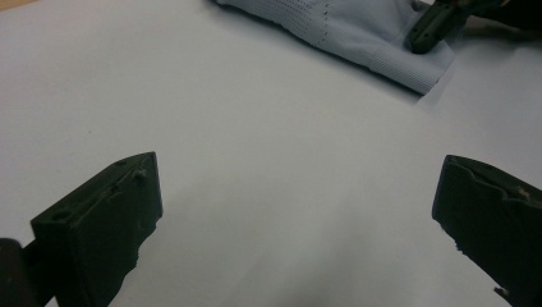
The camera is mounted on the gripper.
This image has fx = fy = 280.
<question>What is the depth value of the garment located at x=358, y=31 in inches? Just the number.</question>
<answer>10</answer>
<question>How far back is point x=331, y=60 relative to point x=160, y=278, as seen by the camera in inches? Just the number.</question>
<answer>5</answer>
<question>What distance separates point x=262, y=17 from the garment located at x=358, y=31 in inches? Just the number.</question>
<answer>4</answer>
